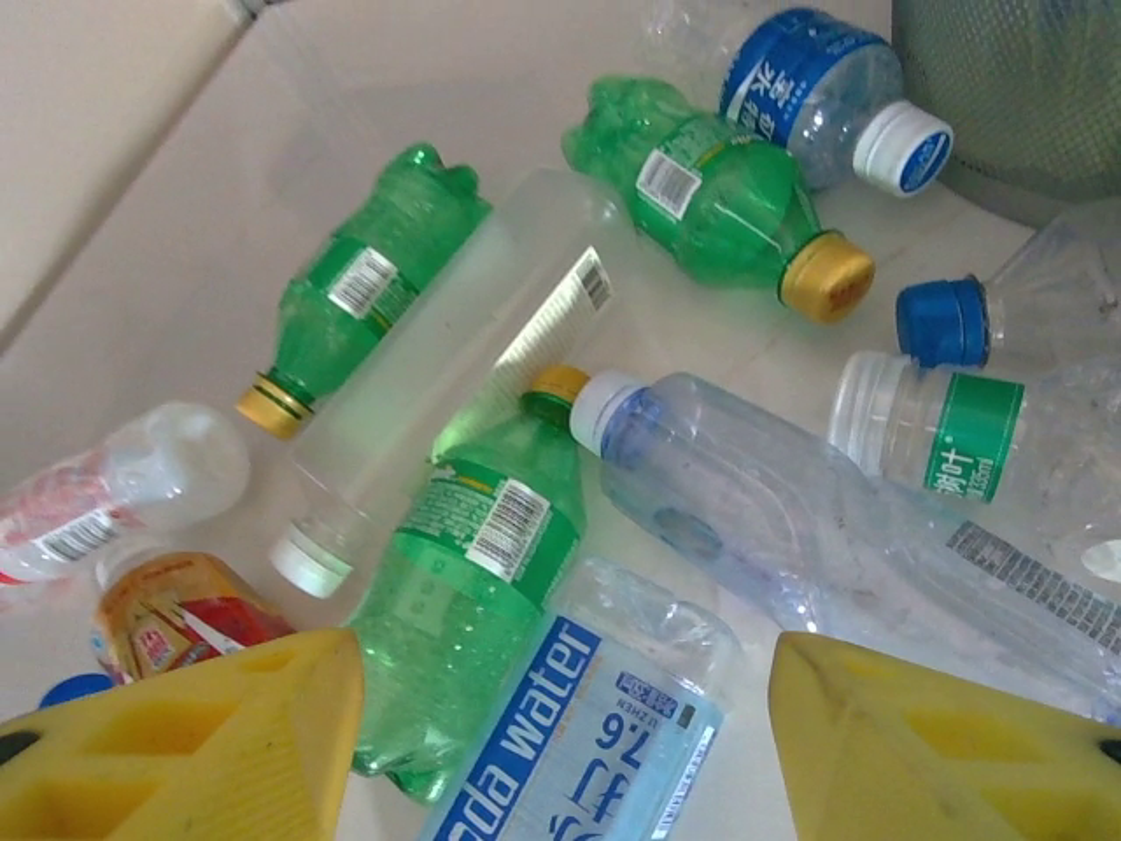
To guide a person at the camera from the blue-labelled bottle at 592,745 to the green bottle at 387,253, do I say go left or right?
left

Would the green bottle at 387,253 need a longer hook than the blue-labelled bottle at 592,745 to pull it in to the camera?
yes

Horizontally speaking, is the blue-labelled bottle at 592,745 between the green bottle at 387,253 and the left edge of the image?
no

